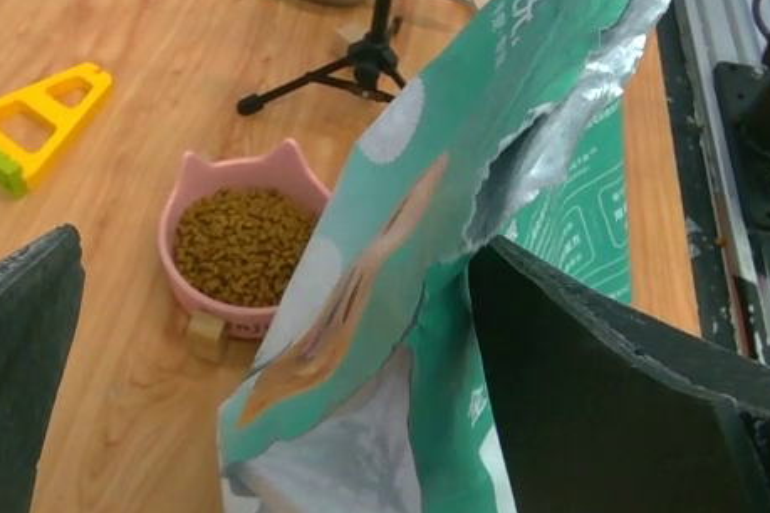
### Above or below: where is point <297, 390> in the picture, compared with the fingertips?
below

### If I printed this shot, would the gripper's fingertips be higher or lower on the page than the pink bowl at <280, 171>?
lower

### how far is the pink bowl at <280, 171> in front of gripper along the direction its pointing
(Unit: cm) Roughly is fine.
24

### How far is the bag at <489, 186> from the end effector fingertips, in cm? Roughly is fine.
5

